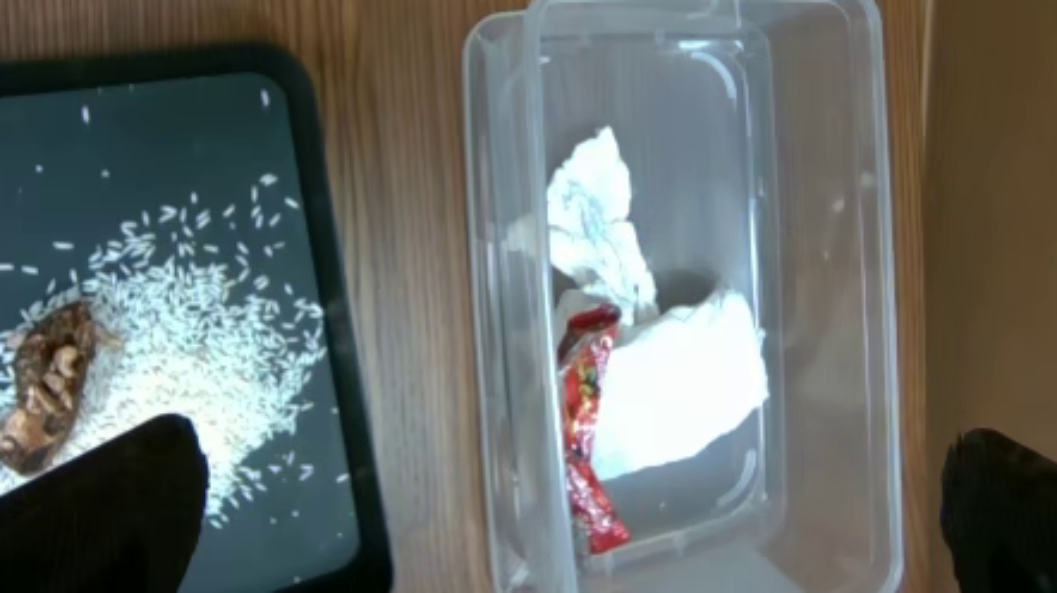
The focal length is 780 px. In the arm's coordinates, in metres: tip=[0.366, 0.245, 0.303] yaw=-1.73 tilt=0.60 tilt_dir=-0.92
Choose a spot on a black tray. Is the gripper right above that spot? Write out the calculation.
Black tray: pixel (123, 161)
Spot straight below the gripper: (303, 234)
Gap right in the picture ≈ -0.075 m
Gap up in the picture ≈ 0.034 m
Picture right, in the arm's axes = (cos(yaw), sin(yaw)) = (cos(-1.73), sin(-1.73)) = (-0.159, -0.987)
Picture up, in the arm's axes = (-sin(yaw), cos(yaw)) = (0.987, -0.159)
Move = gap right * picture right + gap up * picture up = -0.075 * (-0.159, -0.987) + 0.034 * (0.987, -0.159) = (0.045, 0.069) m
New position = tip + move = (0.366, 0.245) + (0.045, 0.069) = (0.411, 0.314) m
Distance to move = sqrt(0.045^2 + 0.069^2) = 0.082 m
Lined up (within 0.02 m)? 0.082 >= 0.02, so no
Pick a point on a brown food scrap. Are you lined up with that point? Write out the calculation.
Brown food scrap: pixel (58, 347)
Spot straight below the gripper: (303, 234)
Gap right in the picture ≈ -0.098 m
Gap up in the picture ≈ -0.043 m
Picture right, in the arm's axes = (cos(yaw), sin(yaw)) = (cos(-1.73), sin(-1.73)) = (-0.159, -0.987)
Picture up, in the arm's axes = (-sin(yaw), cos(yaw)) = (0.987, -0.159)
Move = gap right * picture right + gap up * picture up = -0.098 * (-0.159, -0.987) + (-0.043) * (0.987, -0.159) = (-0.027, 0.104) m
New position = tip + move = (0.366, 0.245) + (-0.027, 0.104) = (0.339, 0.349) m
Distance to move = sqrt((-0.027)^2 + 0.104^2) = 0.107 m
Lined up (within 0.02 m)? 0.107 >= 0.02, so no
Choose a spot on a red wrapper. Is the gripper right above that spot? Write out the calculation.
Red wrapper: pixel (594, 326)
Spot straight below the gripper: (303, 234)
Gap right in the picture ≈ 0.128 m
Gap up in the picture ≈ -0.043 m
Picture right, in the arm's axes = (cos(yaw), sin(yaw)) = (cos(-1.73), sin(-1.73)) = (-0.159, -0.987)
Picture up, in the arm's axes = (-sin(yaw), cos(yaw)) = (0.987, -0.159)
Move = gap right * picture right + gap up * picture up = 0.128 * (-0.159, -0.987) + (-0.043) * (0.987, -0.159) = (-0.063, -0.119) m
New position = tip + move = (0.366, 0.245) + (-0.063, -0.119) = (0.303, 0.126) m
Distance to move = sqrt((-0.063)^2 + (-0.119)^2) = 0.135 m
Lined up (within 0.02 m)? 0.135 >= 0.02, so no
